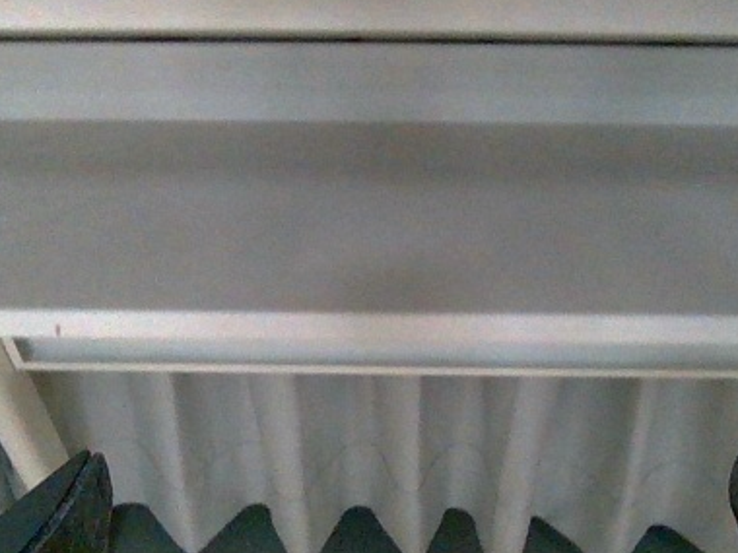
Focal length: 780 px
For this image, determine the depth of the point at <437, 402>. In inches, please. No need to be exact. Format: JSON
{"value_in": 33}
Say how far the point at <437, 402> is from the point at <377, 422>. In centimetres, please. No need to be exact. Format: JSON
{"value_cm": 7}
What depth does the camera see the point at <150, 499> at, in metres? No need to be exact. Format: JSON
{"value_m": 0.79}
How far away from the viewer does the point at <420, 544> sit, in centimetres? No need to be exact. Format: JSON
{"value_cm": 80}
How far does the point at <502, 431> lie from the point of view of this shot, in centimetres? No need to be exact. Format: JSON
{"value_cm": 85}
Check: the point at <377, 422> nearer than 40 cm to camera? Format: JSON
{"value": false}
